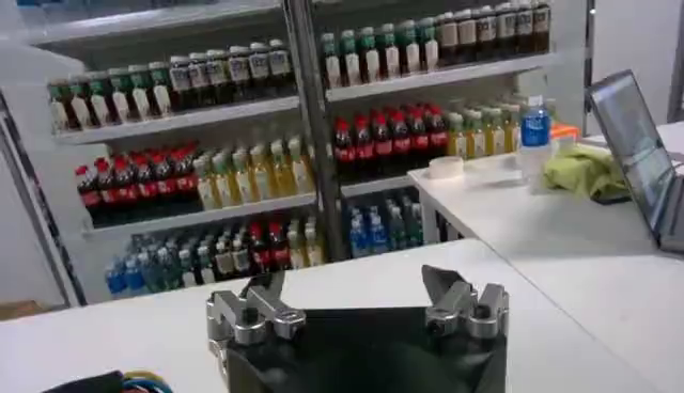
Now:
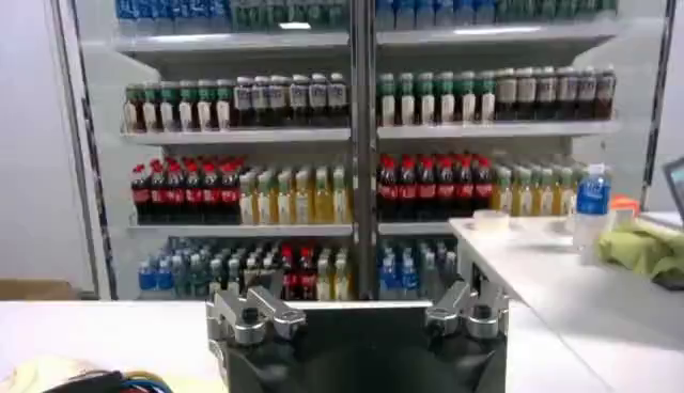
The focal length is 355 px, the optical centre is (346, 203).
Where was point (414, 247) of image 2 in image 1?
[379, 204]
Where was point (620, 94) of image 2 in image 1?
[555, 25]
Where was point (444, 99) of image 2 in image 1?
[388, 53]
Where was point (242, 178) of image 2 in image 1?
[195, 164]
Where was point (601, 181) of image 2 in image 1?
[541, 112]
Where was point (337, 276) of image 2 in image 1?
[308, 245]
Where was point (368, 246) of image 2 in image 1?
[334, 210]
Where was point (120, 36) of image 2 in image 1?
[27, 27]
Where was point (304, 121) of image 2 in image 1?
[249, 94]
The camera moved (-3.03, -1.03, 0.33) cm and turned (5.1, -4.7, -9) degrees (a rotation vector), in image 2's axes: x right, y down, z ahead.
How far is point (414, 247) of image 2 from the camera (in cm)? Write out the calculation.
In image 1: (379, 204)
Lens distortion: small
Without the rotation = (379, 204) rotated by (-5.1, 4.7, 9) degrees = (406, 243)
Disparity in x = 406 - 414 = -8 px, too small to triangulate
Estimated depth ≈ 149.9 cm
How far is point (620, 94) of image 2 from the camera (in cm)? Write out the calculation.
In image 1: (555, 25)
Lens distortion: small
Without the rotation = (555, 25) rotated by (-5.1, 4.7, 9) degrees = (611, 91)
Disparity in x = 611 - 620 = -9 px, too small to triangulate
Estimated depth ≈ 127.2 cm
